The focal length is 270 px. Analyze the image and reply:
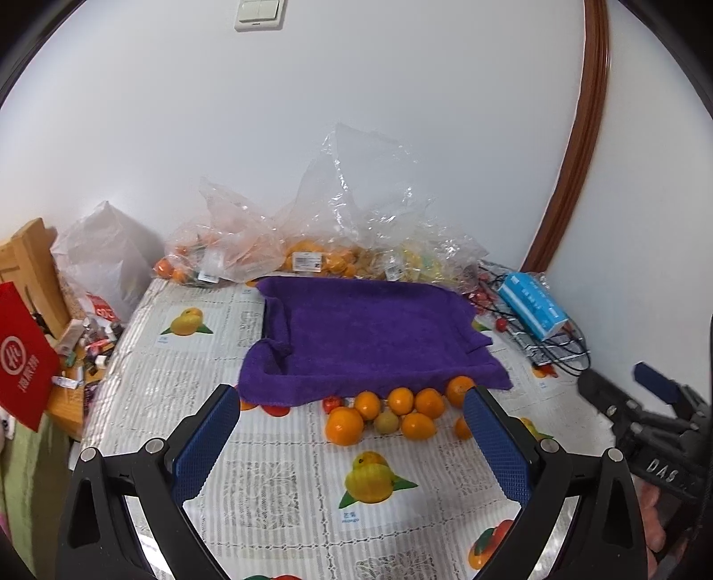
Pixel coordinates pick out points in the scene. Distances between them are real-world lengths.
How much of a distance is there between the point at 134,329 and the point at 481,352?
55.3 cm

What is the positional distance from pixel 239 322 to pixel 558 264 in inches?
31.79

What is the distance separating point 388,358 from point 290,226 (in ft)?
0.811

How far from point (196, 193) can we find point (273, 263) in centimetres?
28.4

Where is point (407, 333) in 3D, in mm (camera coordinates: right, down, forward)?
(89, 39, 433)

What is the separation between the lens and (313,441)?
0.909 feet

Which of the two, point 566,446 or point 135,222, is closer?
point 566,446

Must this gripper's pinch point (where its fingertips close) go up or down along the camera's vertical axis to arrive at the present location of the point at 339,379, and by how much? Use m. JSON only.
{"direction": "down", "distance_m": 0.045}

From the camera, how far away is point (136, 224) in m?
0.477

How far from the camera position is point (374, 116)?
0.432 metres

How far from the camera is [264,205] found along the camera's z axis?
0.526 metres

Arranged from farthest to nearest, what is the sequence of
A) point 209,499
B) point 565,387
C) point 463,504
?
point 565,387
point 463,504
point 209,499

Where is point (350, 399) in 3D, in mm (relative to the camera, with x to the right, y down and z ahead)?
(-1, 111, 328)

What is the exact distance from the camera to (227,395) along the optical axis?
95 millimetres

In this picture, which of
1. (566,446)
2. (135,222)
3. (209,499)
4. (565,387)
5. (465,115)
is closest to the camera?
(209,499)

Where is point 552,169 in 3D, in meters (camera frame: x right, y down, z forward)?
(0.538, -0.375, 0.513)

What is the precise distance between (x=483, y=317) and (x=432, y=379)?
9.70 inches

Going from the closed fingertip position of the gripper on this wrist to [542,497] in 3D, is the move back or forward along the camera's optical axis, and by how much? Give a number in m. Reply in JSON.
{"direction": "back", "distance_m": 0.087}

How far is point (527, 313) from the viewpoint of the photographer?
1.590 ft

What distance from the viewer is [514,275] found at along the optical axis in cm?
51.4

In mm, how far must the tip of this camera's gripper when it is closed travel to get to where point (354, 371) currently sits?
233

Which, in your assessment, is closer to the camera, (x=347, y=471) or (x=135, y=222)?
(x=347, y=471)

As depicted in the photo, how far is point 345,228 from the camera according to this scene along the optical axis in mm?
338

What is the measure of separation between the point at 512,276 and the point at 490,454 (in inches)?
21.16

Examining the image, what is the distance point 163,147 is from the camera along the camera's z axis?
1.269 feet

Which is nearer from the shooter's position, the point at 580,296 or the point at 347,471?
the point at 347,471

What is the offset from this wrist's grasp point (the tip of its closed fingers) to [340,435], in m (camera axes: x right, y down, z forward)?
(-0.011, 0.094, 0.130)
